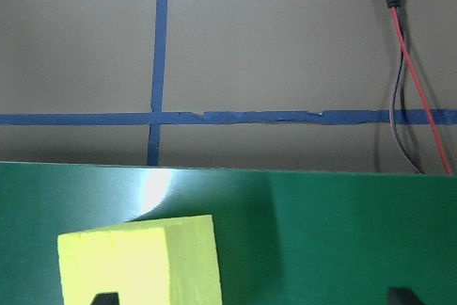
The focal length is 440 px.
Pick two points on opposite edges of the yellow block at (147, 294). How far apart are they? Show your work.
Real size ≈ 8.3 cm
Opposite edges: (64, 304), (220, 286)
Apparent size = sqrt((220 - 64)^2 + (304 - 286)^2) = 157 px
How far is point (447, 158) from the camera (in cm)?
27.9
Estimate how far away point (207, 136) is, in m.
0.336
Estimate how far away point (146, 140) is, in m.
0.354
